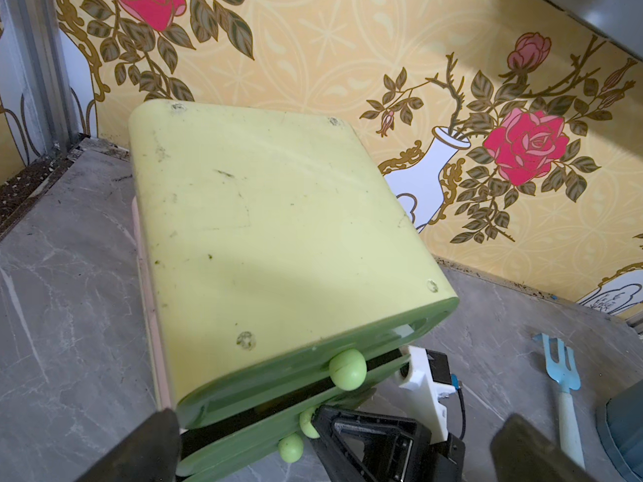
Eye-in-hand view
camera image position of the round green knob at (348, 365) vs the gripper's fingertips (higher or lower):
higher
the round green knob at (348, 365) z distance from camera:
196 mm
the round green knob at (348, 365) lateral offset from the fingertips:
11 mm right
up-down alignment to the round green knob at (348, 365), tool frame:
60 mm down
